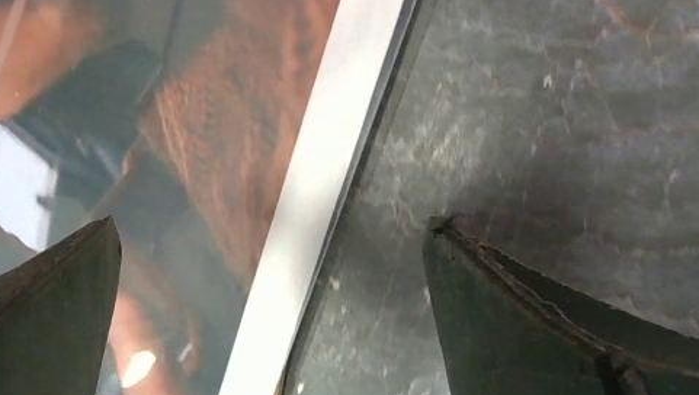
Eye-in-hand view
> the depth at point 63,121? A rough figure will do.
20 centimetres
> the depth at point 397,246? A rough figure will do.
16 centimetres
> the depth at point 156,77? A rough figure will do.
19 centimetres
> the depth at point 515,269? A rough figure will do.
11 centimetres
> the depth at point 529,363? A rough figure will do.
9 centimetres
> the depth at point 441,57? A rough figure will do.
15 centimetres
